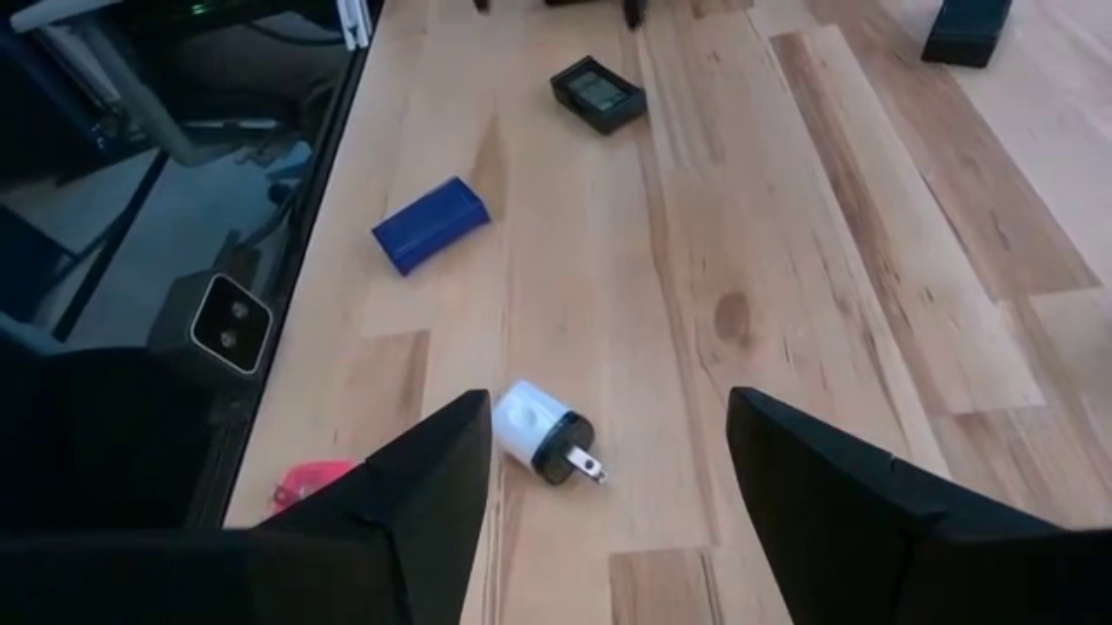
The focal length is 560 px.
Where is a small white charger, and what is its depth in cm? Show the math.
Position in the image: (546, 434)
Opposite edges: (534, 468), (572, 410)
Size in pixels = sqrt((572 - 534)**2 + (468 - 410)**2) = 69 px
Actual size ~ 2.7 cm
Distance from the camera = focal length * actual size / size in pixels = 560 * 2.7 / 69 = 21.9 cm
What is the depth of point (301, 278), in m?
0.347
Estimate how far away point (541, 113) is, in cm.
38.9
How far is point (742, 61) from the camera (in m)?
0.374
